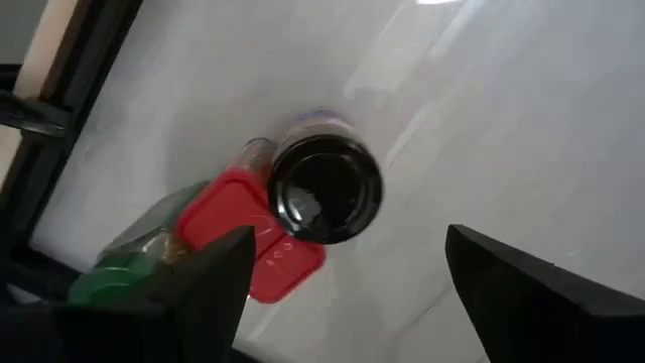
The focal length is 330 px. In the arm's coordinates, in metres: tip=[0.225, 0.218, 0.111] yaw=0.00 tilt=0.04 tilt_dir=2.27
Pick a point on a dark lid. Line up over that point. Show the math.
Dark lid: at (328, 192)
Going straight down, the gripper lands at: (350, 207)
Error right in the image ≈ -0.010 m
Error up in the image ≈ 0.007 m
Image right, in the arm's axes = (cos(yaw), sin(yaw)) = (cos(0.00), sin(0.00)) = (1.000, 0.000)
Image up, in the arm's axes = (-sin(yaw), cos(yaw)) = (0.000, 1.000)
Move = error right × image right + error up × image up = -0.010 × (1.000, 0.000) + 0.007 × (0.000, 1.000) = (-0.010, 0.007) m
Goal = tip + move = (0.225, 0.218) + (-0.010, 0.007) = (0.215, 0.225) m
Distance to move = √((-0.010)² + 0.007²) = 0.012 m
Lined up already (within 0.02 m)? 0.012 < 0.02, so yes
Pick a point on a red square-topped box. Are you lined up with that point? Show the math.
Red square-topped box: at (224, 210)
Going straight down, the gripper lands at: (350, 207)
Error right in the image ≈ -0.056 m
Error up in the image ≈ -0.003 m
Image right, in the arm's axes = (cos(yaw), sin(yaw)) = (cos(0.00), sin(0.00)) = (1.000, 0.000)
Image up, in the arm's axes = (-sin(yaw), cos(yaw)) = (0.000, 1.000)
Move = error right × image right + error up × image up = -0.056 × (1.000, 0.000) + (-0.003) × (0.000, 1.000) = (-0.056, -0.003) m
Goal = tip + move = (0.225, 0.218) + (-0.056, -0.003) = (0.169, 0.215) m
Distance to move = √((-0.056)² + (-0.003)²) = 0.056 m
Lined up (within 0.02 m)? 0.056 ≥ 0.02, so no
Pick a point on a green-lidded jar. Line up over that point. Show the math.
Green-lidded jar: at (112, 277)
Going straight down, the gripper lands at: (350, 207)
Error right in the image ≈ -0.096 m
Error up in the image ≈ -0.022 m
Image right, in the arm's axes = (cos(yaw), sin(yaw)) = (cos(0.00), sin(0.00)) = (1.000, 0.000)
Image up, in the arm's axes = (-sin(yaw), cos(yaw)) = (0.000, 1.000)
Move = error right × image right + error up × image up = -0.096 × (1.000, 0.000) + (-0.022) × (0.000, 1.000) = (-0.096, -0.022) m
Goal = tip + move = (0.225, 0.218) + (-0.096, -0.022) = (0.129, 0.196) m
Distance to move = √((-0.096)² + (-0.022)²) = 0.098 m
Lined up already (within 0.02 m)? 0.098 ≥ 0.02, so no
